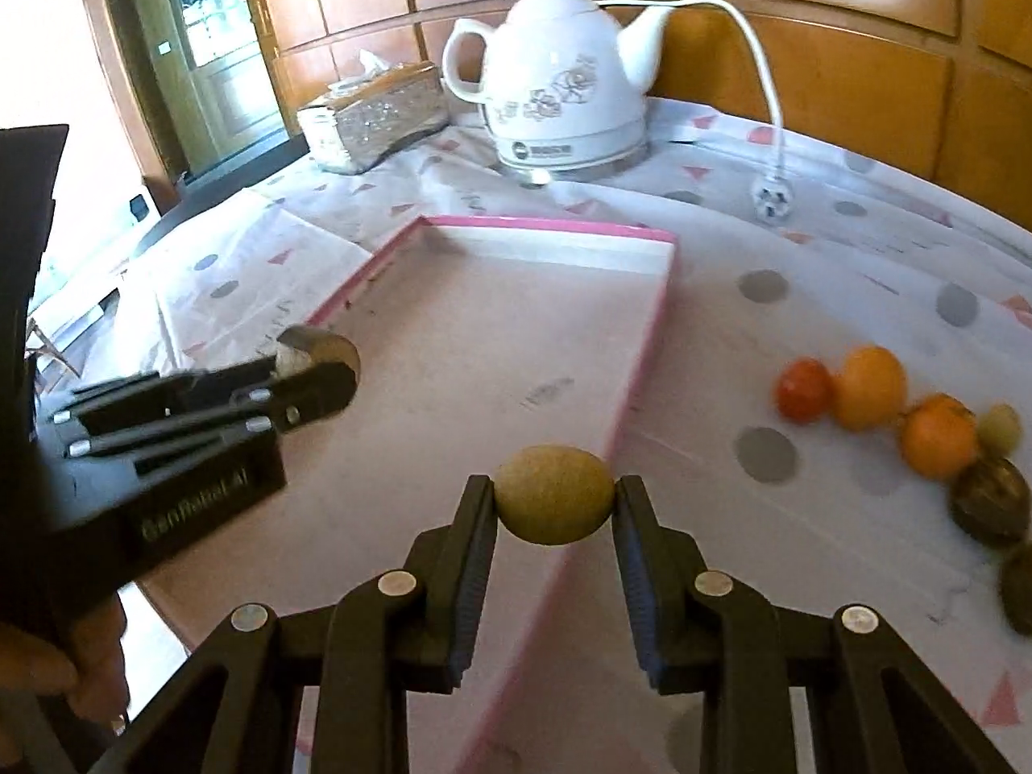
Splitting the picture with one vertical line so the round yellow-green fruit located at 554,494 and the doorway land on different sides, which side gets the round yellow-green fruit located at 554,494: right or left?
Right.
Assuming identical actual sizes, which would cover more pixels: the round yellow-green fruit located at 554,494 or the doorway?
The round yellow-green fruit.
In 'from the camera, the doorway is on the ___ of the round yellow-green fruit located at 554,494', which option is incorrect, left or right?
Right.
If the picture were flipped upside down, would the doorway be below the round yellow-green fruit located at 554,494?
Yes.
